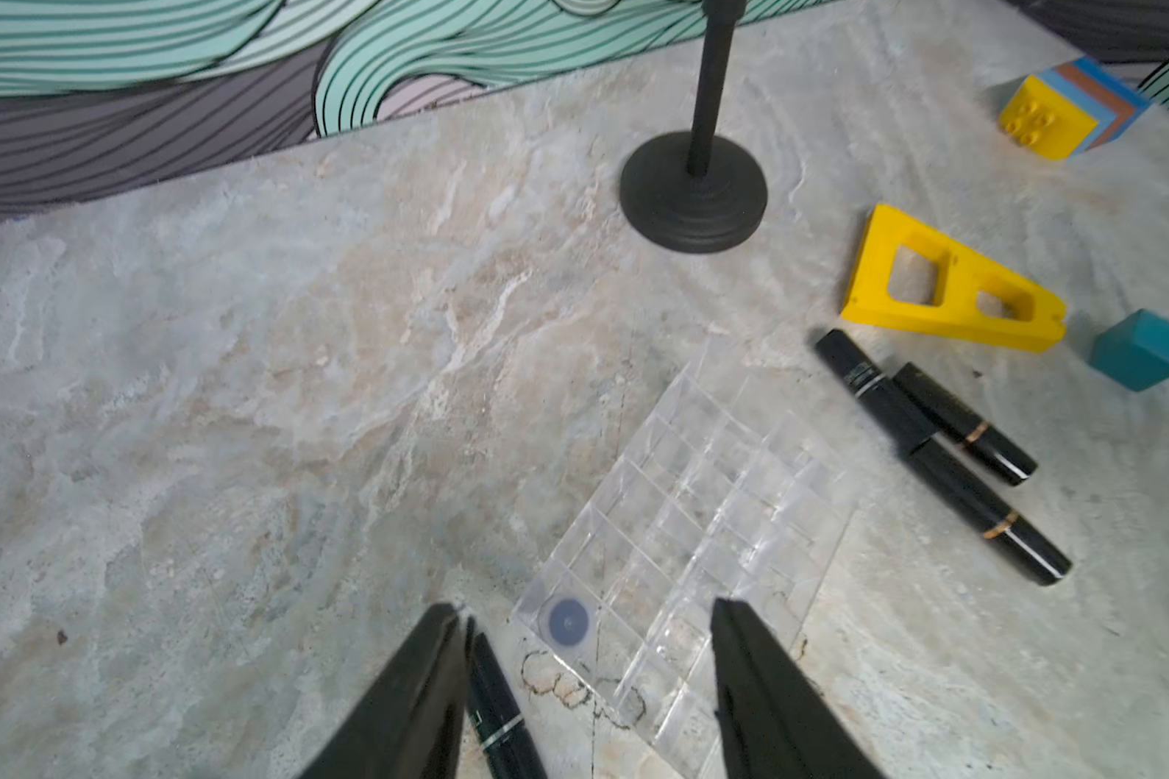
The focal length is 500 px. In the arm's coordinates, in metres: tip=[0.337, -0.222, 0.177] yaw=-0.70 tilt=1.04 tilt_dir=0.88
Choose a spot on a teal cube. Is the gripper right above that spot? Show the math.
Teal cube: at (1142, 349)
Spot straight below the gripper: (592, 663)
Offset right in the image: about 0.325 m
Offset up in the image: about 0.145 m
Image right, in the arm's axes = (cos(yaw), sin(yaw)) = (cos(-0.70), sin(-0.70)) = (0.765, -0.644)
Image up, in the arm's axes = (-sin(yaw), cos(yaw)) = (0.644, 0.765)
Move = offset right * image right + offset up * image up = 0.325 * (0.765, -0.644) + 0.145 * (0.644, 0.765) = (0.342, -0.098) m
Target = tip + move = (0.337, -0.222) + (0.342, -0.098) = (0.679, -0.320) m
Distance to move = sqrt(0.342^2 + (-0.098)^2) = 0.356 m
Lined up (within 0.02 m)? 0.356 >= 0.02, so no
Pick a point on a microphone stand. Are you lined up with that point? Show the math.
Microphone stand: at (692, 202)
Spot straight below the gripper: (592, 663)
Offset right in the image: about 0.075 m
Offset up in the image: about 0.266 m
Image right, in the arm's axes = (cos(yaw), sin(yaw)) = (cos(-0.70), sin(-0.70)) = (0.765, -0.644)
Image up, in the arm's axes = (-sin(yaw), cos(yaw)) = (0.644, 0.765)
Move = offset right * image right + offset up * image up = 0.075 * (0.765, -0.644) + 0.266 * (0.644, 0.765) = (0.229, 0.155) m
Target = tip + move = (0.337, -0.222) + (0.229, 0.155) = (0.566, -0.067) m
Distance to move = sqrt(0.229^2 + 0.155^2) = 0.277 m
Lined up (within 0.02 m)? 0.277 >= 0.02, so no
